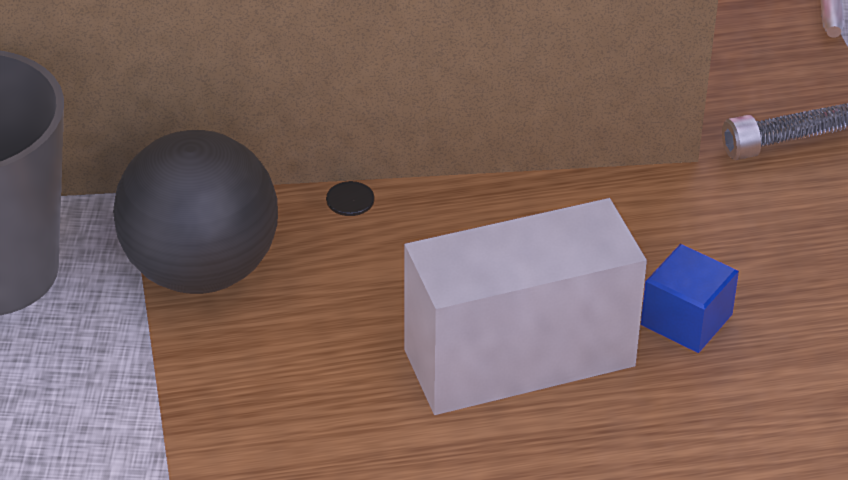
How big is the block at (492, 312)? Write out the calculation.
True size ≈ 9.7 cm
Edge pixels: (405, 332), (644, 279)
Size in pixels = sqrt((644 - 405)^2 + (332 - 279)^2) = 245 px
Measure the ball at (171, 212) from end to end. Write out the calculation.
True size ≈ 6.5 cm
Edge pixels: (113, 212), (277, 212)
Size in pixels = 277 - 113 = 164 px
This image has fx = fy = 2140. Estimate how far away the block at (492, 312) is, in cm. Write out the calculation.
Depth = focal length * true size / size in pixels = 2140 * 9.7 / 245 = 84.7 cm
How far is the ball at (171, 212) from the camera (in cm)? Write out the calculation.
Depth = focal length * true size / size in pixels = 2140 * 6.5 / 164 = 84.8 cm
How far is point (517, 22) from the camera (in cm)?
88.5
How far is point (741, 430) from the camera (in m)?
0.831
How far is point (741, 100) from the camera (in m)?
0.978
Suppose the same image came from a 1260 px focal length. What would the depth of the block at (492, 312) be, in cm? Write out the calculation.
Depth = focal length * true size / size in pixels = 1260 * 9.7 / 245 = 49.9 cm
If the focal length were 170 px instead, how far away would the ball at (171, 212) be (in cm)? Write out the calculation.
Depth = focal length * true size / size in pixels = 170 * 6.5 / 164 = 6.7 cm
